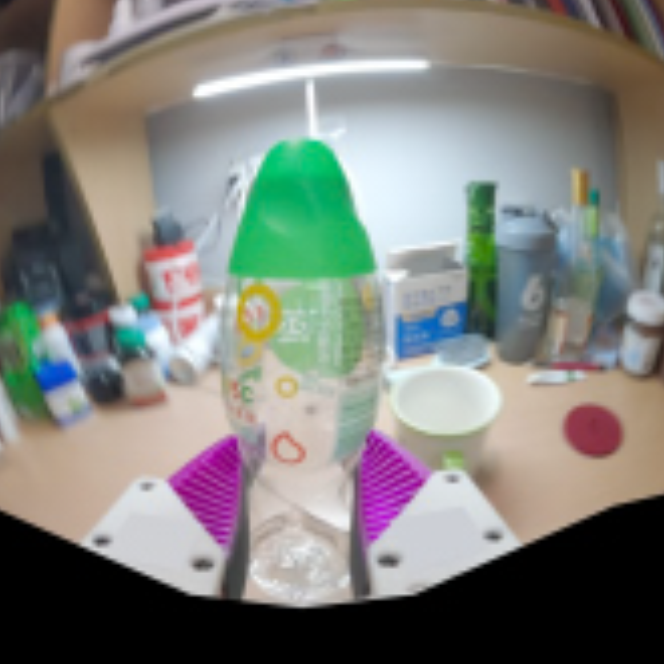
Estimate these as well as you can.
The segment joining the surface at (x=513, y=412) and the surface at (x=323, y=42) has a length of 491 millimetres.
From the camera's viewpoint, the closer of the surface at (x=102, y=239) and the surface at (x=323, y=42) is the surface at (x=323, y=42).
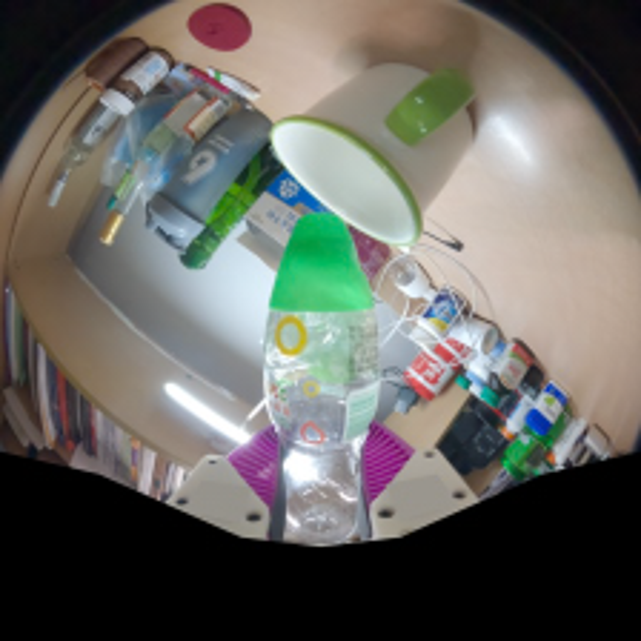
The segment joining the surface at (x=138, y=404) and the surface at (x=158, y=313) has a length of 336 millimetres.
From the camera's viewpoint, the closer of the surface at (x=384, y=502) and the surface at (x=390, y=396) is the surface at (x=384, y=502).
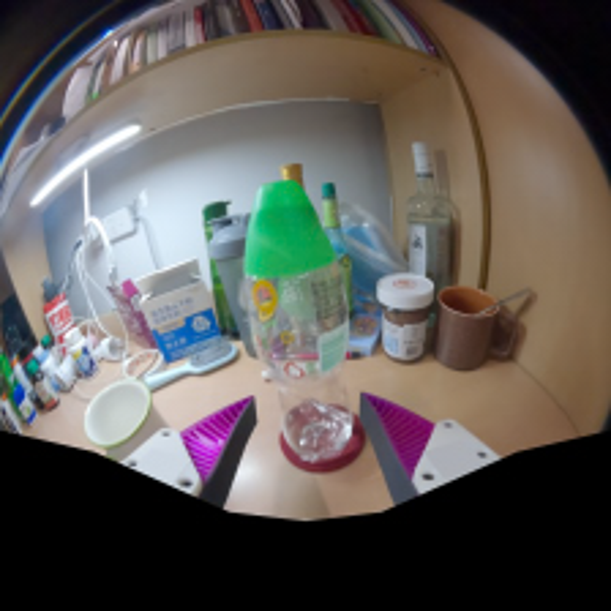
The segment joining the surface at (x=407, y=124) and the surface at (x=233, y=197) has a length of 433 millimetres.
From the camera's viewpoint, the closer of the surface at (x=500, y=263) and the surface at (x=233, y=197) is the surface at (x=500, y=263).
